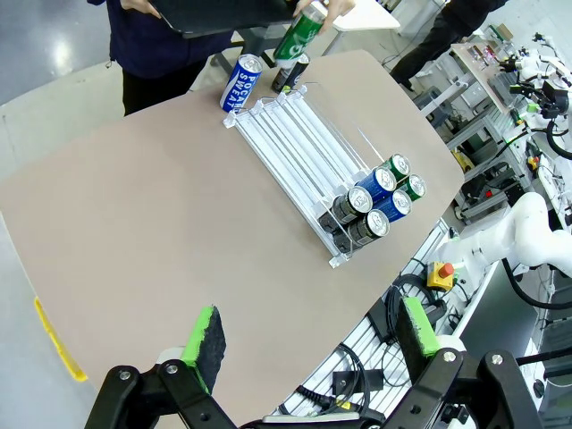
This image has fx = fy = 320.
Prompt: what is distance between the point at 407,284 and the point at 519,356
Use centimetres.
Response: roughly 64.2 centimetres

Prompt: Which is closer to the camera if you compare the point at 407,284 and the point at 453,59?
Response: the point at 407,284

Prompt: Tell me the distance from the viewpoint to the point at 519,356. Use centimetres.
Response: roughly 94.4 centimetres

Prompt: Given 160 centimetres, is the point at 397,14 nearer the camera than that?
Response: no

Prompt: Range to the point at 139,164 (centimetres)?
Response: roughly 54.2 centimetres

Prompt: Distance of the point at 132,64 from the lens (centimetres)?
Response: roughly 68.2 centimetres

